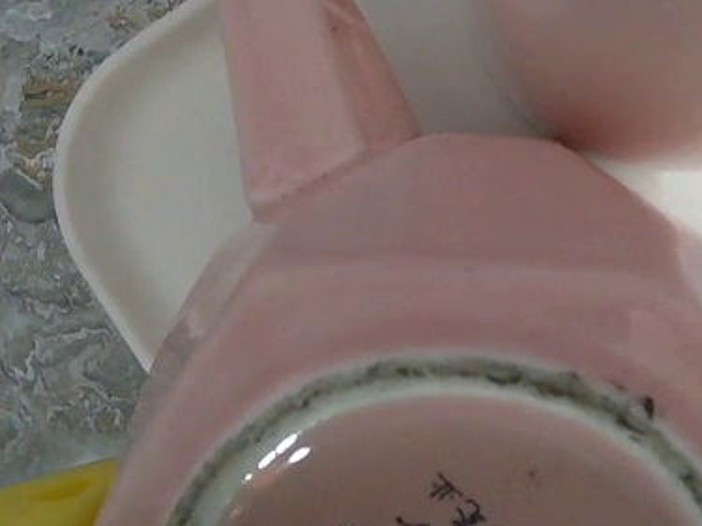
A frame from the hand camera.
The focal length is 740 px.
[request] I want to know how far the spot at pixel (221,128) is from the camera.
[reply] Maybe 169 mm.
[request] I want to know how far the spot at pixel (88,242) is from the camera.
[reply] Maybe 170 mm.
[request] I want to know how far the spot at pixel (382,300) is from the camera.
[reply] Maybe 55 mm.
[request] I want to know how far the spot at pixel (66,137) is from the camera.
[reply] Maybe 167 mm.
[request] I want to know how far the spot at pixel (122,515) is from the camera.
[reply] Maybe 60 mm.
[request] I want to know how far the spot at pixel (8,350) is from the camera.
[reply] Maybe 193 mm.
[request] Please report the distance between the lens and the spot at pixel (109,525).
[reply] Around 61 mm.
